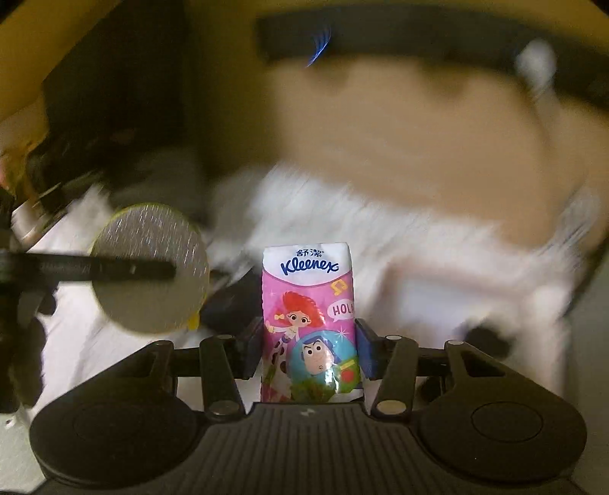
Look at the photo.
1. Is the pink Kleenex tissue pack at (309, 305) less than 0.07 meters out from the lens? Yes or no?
No.
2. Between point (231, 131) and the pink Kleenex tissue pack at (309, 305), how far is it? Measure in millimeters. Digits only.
429
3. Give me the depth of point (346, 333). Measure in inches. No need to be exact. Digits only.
5
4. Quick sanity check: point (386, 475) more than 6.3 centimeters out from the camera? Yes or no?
No.
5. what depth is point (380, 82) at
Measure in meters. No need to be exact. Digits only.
0.30
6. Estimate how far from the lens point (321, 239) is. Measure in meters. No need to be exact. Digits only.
0.42
